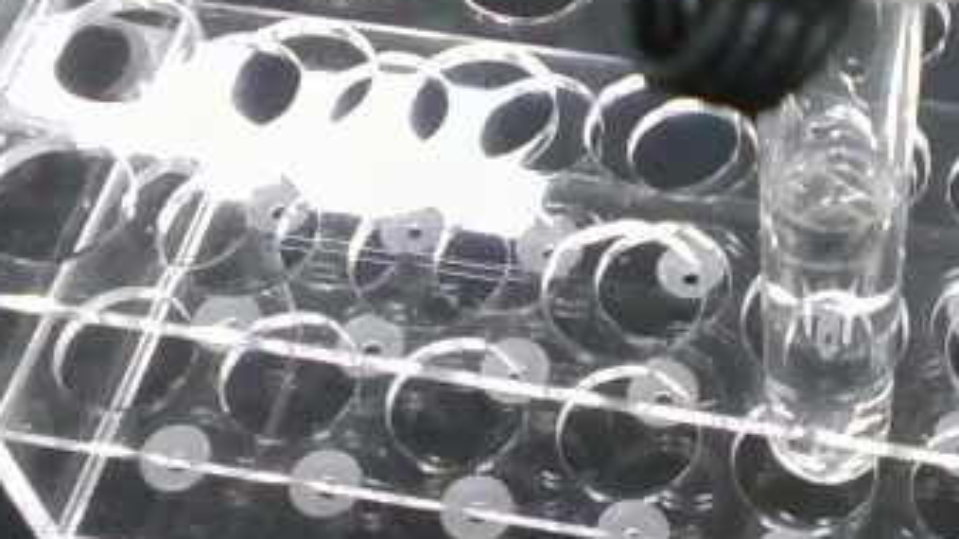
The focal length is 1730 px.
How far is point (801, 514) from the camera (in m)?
0.24
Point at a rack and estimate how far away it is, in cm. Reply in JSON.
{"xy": [648, 449], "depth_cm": 25.6}
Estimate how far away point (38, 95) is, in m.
0.23
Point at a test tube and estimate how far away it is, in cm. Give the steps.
Position in the image: (829, 316)
Edge pixels: (762, 241), (901, 247)
Span in the image = sqrt((901 - 762)^2 + (247 - 241)^2) = 139 px
True span: about 1.6 cm
Distance from the camera = focal length * true span / span in the image = 1730 * 1.6 / 139 = 19.9 cm
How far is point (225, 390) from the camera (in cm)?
26.3
